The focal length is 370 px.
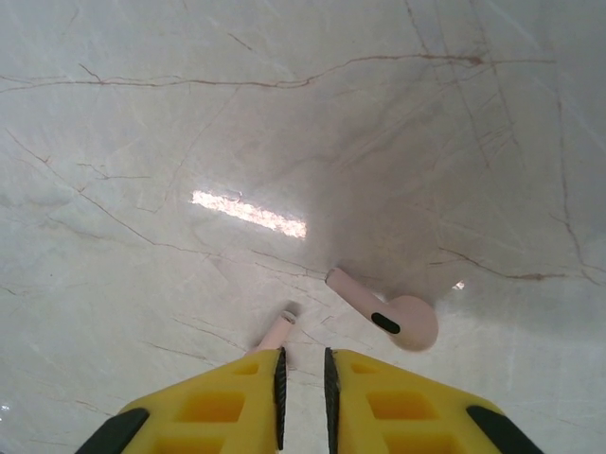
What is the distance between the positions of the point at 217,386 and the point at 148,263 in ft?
0.236

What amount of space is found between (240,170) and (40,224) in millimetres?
88

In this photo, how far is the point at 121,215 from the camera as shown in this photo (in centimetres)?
12.3

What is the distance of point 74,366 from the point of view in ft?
0.572

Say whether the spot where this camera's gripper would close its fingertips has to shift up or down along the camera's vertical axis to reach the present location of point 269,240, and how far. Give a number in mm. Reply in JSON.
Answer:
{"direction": "up", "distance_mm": 31}

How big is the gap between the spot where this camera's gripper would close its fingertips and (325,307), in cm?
2.5

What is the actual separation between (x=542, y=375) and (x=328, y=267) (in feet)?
0.219

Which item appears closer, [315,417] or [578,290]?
[578,290]

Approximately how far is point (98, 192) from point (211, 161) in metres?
0.046

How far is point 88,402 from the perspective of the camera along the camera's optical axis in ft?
0.606

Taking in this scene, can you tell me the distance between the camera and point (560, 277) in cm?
9.0

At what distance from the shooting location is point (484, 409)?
61 millimetres

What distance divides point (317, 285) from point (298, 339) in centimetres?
2.4

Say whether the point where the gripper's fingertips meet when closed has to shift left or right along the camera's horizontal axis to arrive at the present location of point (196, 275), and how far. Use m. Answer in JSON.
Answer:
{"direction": "left", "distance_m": 0.036}

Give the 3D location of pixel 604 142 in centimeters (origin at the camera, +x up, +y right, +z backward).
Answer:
(1.8, 6.3, -7.5)

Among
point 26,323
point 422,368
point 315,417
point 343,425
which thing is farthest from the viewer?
point 26,323

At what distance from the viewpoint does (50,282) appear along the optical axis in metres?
0.151

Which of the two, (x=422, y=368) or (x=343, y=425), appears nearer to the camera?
(x=343, y=425)

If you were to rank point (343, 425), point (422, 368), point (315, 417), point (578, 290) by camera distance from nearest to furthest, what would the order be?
point (343, 425)
point (578, 290)
point (422, 368)
point (315, 417)

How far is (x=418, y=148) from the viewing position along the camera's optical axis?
8.7 cm

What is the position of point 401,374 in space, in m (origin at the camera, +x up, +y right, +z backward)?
(-0.029, 0.020, -0.074)

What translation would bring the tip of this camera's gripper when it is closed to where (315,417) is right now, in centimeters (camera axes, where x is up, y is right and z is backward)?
(-3.6, 0.5, -4.6)

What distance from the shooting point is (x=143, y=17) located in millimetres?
92

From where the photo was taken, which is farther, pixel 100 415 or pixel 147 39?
pixel 100 415

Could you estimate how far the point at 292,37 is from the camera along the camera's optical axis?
3.31 inches

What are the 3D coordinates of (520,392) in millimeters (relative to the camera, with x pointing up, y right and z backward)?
(-48, 65, -107)

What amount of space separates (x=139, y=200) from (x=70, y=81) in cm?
3.9
